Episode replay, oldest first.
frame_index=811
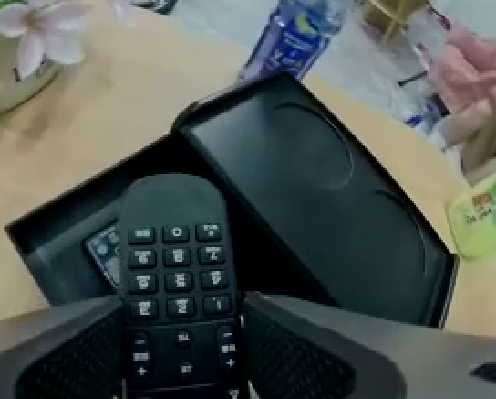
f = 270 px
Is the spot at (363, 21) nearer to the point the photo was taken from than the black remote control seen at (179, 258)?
No
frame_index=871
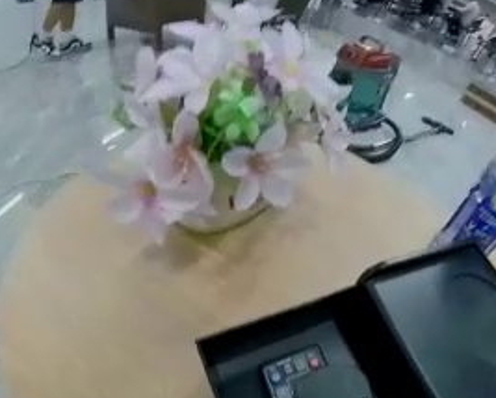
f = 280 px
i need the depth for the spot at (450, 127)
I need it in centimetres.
182.7
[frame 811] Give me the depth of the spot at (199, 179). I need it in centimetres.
11.9
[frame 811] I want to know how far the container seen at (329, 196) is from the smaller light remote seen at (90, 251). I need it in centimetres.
16.9
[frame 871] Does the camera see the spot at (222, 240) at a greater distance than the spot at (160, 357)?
Yes
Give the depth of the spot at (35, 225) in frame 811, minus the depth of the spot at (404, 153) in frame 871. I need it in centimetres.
-126.4
